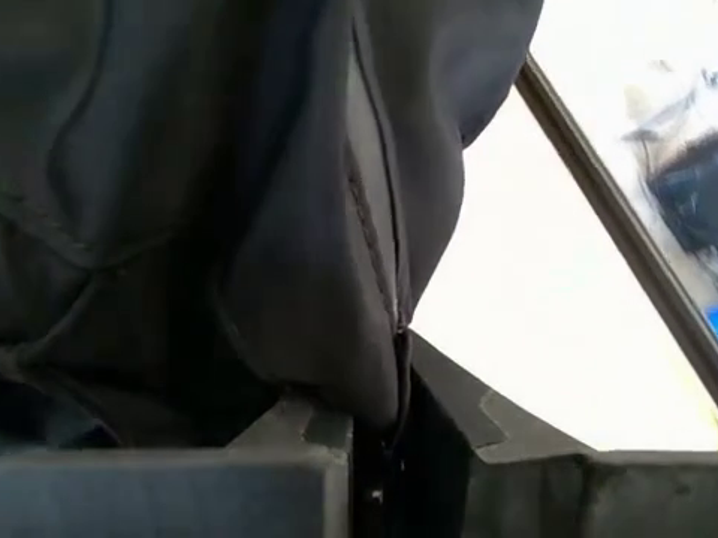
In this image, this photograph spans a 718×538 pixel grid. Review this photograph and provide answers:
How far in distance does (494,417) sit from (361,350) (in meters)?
0.024

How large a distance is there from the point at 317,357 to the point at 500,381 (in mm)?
190

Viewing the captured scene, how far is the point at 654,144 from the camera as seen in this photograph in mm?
2690

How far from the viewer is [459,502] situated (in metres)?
0.061

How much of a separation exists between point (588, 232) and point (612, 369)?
0.114 m

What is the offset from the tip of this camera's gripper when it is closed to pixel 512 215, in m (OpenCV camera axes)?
(0.097, -0.054, 0.217)

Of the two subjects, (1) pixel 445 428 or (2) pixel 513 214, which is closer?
(1) pixel 445 428

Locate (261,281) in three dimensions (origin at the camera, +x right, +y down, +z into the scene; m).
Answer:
(-0.018, 0.002, 0.087)

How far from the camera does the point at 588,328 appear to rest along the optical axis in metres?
0.318

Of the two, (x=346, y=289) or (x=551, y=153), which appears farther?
(x=551, y=153)

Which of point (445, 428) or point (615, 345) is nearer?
point (445, 428)

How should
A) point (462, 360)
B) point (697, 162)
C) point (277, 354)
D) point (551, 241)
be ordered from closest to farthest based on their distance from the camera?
point (277, 354) → point (462, 360) → point (551, 241) → point (697, 162)

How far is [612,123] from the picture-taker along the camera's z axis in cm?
253.6

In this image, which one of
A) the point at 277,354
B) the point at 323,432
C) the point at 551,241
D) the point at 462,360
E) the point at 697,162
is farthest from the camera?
the point at 697,162

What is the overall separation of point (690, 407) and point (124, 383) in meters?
0.379

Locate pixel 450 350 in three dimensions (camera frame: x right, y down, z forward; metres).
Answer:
(0.045, 0.040, 0.239)

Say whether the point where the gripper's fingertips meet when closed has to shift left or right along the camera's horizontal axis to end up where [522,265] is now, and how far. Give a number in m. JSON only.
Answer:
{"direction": "right", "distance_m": 0.098}

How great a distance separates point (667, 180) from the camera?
95.86 inches

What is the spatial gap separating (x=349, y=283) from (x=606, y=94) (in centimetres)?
301.8

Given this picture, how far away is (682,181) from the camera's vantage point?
238.7cm

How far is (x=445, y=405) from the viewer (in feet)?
0.228

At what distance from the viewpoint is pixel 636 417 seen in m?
0.304

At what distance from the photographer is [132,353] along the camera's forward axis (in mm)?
101

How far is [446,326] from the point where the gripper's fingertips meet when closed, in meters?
0.141

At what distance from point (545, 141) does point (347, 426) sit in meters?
0.396

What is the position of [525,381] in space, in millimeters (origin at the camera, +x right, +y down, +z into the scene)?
(88, 60, 261)

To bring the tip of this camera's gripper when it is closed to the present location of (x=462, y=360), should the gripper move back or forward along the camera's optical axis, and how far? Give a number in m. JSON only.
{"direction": "forward", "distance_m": 0.131}
